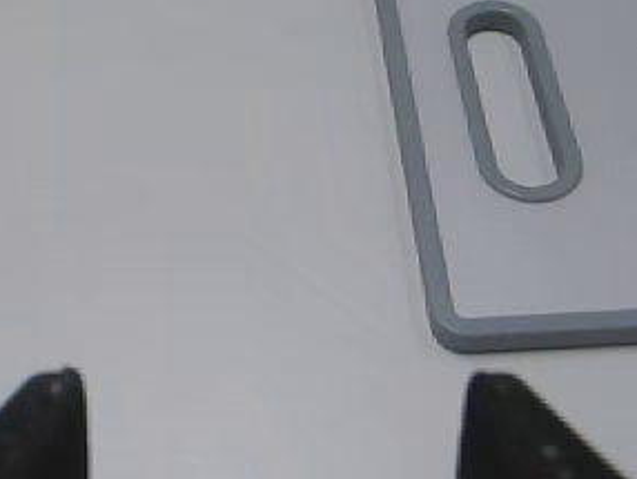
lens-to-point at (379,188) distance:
0.43m.
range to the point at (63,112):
0.46m.
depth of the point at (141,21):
0.49m.
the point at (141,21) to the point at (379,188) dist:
0.14m.
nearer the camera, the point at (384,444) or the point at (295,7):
The point at (384,444).
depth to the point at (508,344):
0.39m.
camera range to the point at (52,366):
0.39m.
